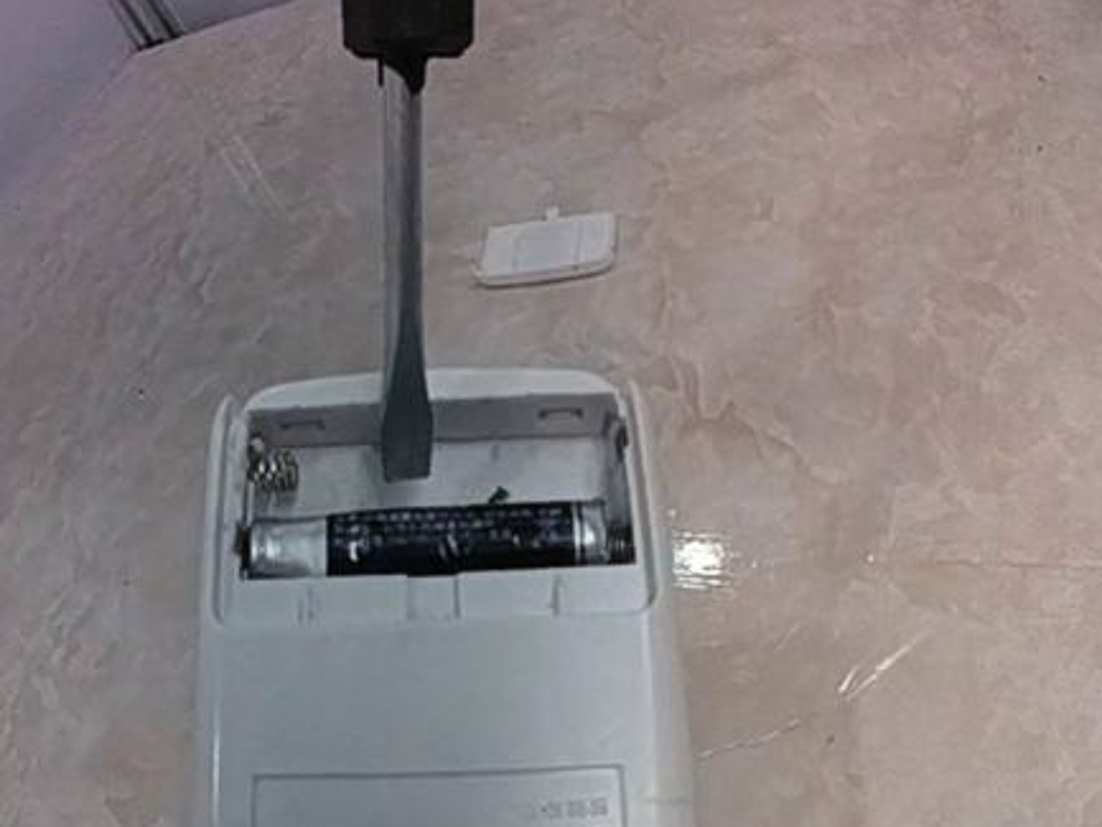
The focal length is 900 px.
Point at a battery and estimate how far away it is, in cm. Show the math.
Position in the image: (423, 540)
Edges: (242, 548), (629, 532)
Size in pixels = √((629 - 242)² + (548 - 532)²) = 387 px
Physical size ≈ 4.5 cm
Distance from the camera = focal length · physical size / size in pixels = 900 · 4.5 / 387 = 10.5 cm
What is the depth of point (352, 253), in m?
0.358
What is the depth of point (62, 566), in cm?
32.1
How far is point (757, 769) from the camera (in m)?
0.192
